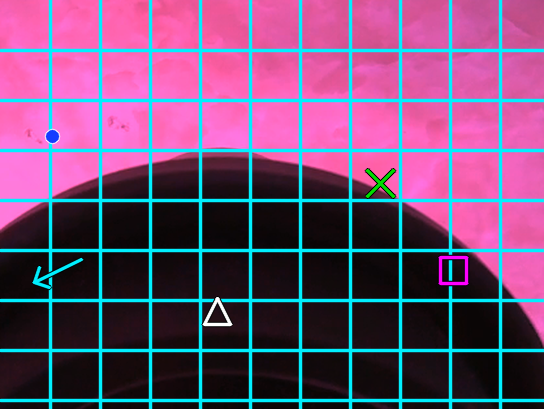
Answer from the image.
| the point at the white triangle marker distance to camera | 5.2 cm |
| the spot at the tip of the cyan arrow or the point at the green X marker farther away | the point at the green X marker |
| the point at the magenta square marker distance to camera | 6.6 cm |
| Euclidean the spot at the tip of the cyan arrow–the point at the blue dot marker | 26.5 cm |
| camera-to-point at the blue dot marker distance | 30.3 cm |
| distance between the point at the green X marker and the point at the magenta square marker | 25.9 cm |
